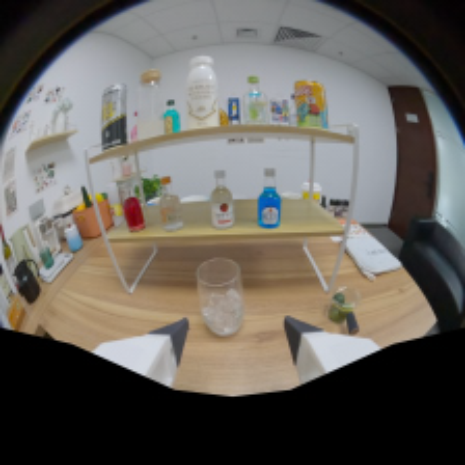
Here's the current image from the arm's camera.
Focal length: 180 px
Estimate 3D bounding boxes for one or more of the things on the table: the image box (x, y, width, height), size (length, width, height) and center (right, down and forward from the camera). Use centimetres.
1. clear glass cup: [197, 257, 46, 79]; [6.8, 6.3, 13.3]; [-1.7, 11.6, 27.8] cm

